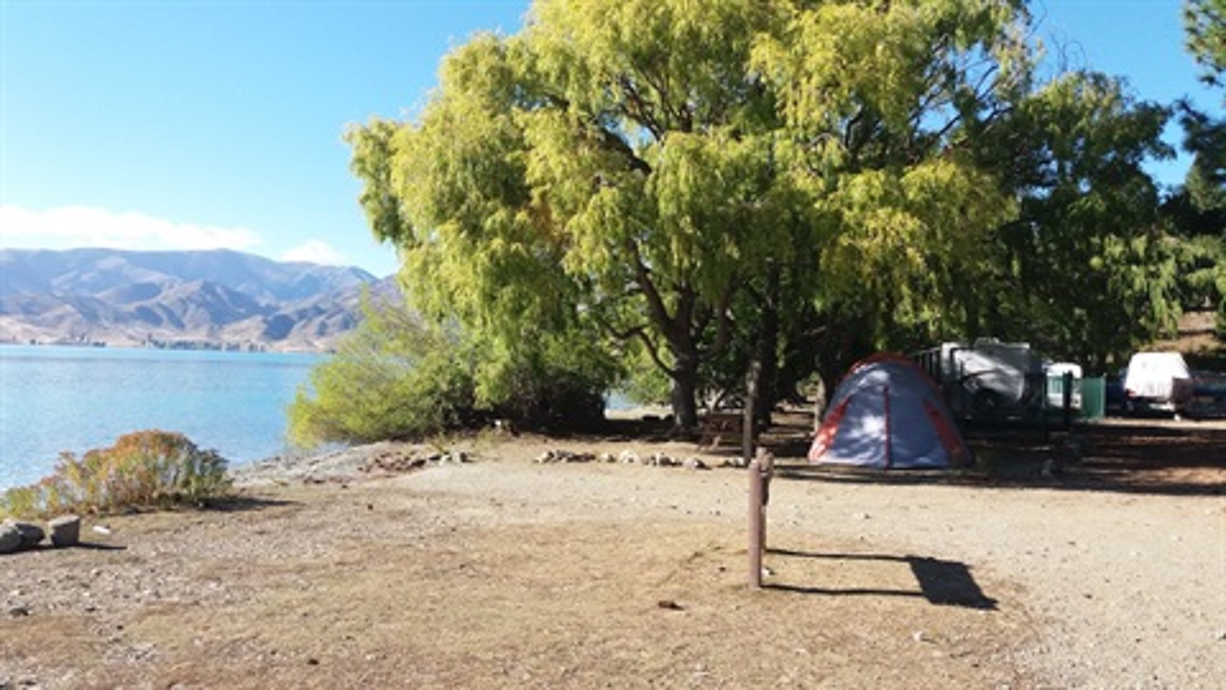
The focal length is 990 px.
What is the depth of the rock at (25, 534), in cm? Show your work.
Edges: (0, 536), (45, 536)
True span ≈ 38.4 cm
Span in pixels = 45 − 0 = 45 px
Depth = focal length × true span ÷ span in pixels = 990 × 38.4 ÷ 45 = 844.8 cm
